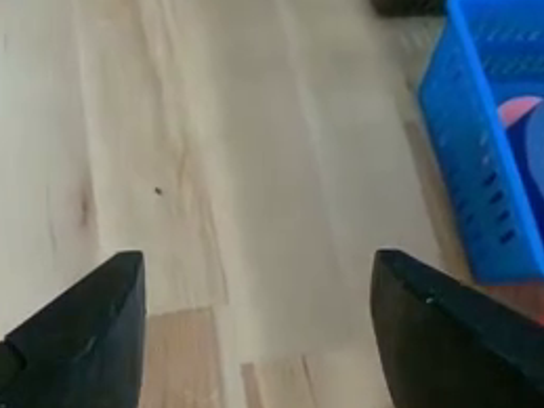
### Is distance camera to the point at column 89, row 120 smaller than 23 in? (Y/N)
Y

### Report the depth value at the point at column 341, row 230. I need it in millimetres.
The camera is 272 mm from the point at column 341, row 230.

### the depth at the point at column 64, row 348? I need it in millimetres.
About 71 mm.

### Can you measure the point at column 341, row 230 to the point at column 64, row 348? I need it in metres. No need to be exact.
My estimate is 0.21 m.

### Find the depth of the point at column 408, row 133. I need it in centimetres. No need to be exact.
30 cm from the camera.

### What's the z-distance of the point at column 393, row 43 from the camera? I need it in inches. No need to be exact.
Depth: 12 in.

